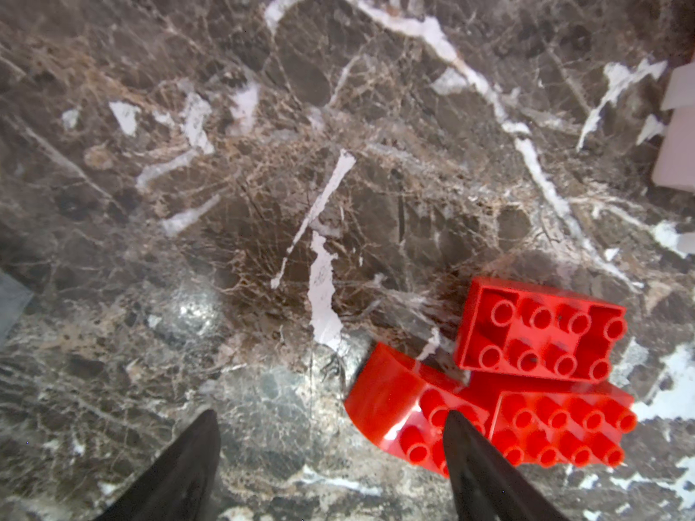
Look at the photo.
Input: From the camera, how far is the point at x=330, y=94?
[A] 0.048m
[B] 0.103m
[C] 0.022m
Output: B
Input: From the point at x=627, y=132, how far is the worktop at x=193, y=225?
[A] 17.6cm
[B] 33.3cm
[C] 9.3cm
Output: A
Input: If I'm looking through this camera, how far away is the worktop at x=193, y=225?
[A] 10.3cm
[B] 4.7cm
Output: A
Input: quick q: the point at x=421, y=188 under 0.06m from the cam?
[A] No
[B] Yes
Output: A
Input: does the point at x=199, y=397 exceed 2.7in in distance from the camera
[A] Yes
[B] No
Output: A
